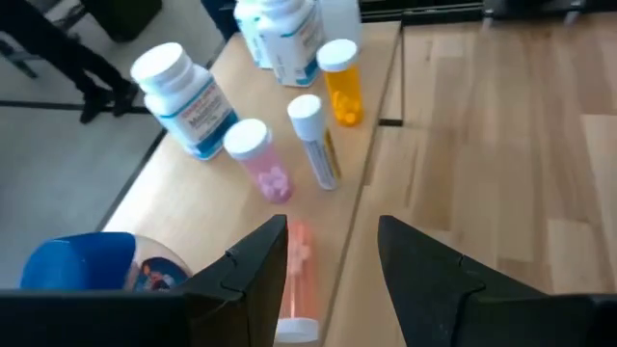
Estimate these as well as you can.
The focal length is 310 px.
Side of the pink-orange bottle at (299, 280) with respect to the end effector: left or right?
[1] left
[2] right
1
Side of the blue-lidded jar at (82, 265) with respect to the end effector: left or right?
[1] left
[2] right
1
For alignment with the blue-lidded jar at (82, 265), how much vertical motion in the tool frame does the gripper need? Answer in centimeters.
Down by 1.9 cm.
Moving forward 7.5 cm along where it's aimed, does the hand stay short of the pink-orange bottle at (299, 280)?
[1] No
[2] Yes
1
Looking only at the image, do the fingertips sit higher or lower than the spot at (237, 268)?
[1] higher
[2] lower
1
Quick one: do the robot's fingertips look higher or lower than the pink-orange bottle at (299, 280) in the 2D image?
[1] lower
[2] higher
2
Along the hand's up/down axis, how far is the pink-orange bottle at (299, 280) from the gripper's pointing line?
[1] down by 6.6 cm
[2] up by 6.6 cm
1
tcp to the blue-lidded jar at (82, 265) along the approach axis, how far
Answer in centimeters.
0.5 cm.
